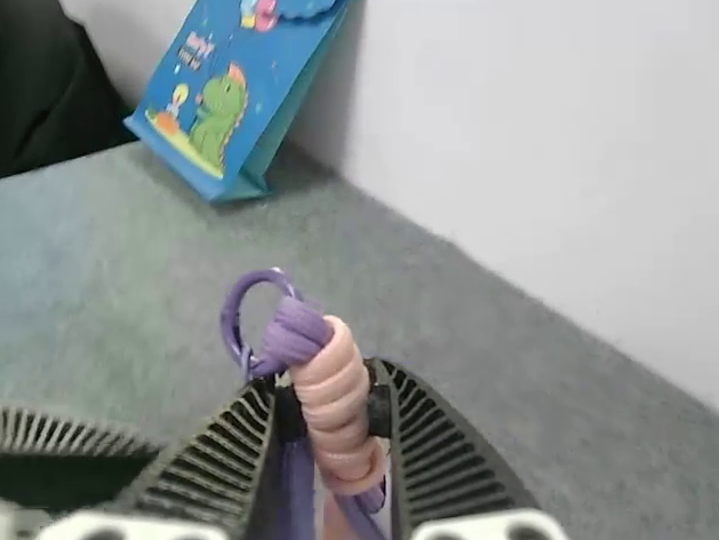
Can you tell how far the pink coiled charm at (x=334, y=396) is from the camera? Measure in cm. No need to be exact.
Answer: 11 cm
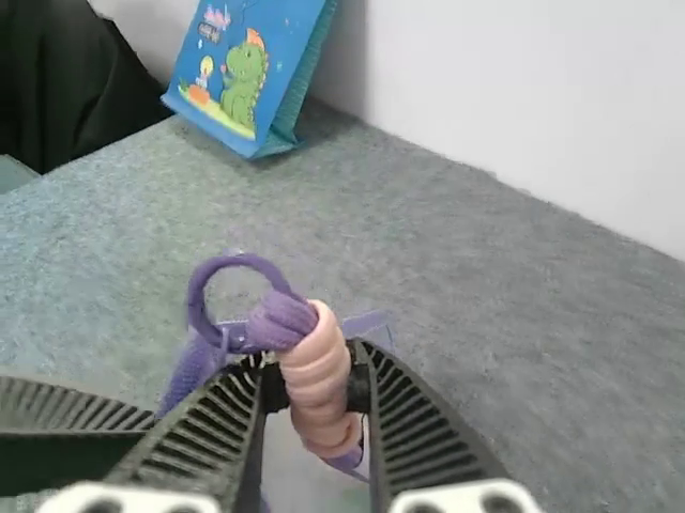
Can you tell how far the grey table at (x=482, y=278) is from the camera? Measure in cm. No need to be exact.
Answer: 43 cm
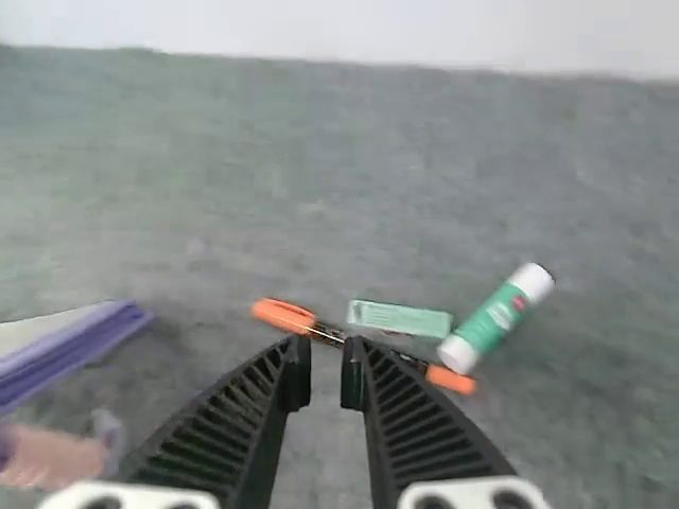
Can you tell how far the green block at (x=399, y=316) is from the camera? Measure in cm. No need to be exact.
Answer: 29 cm
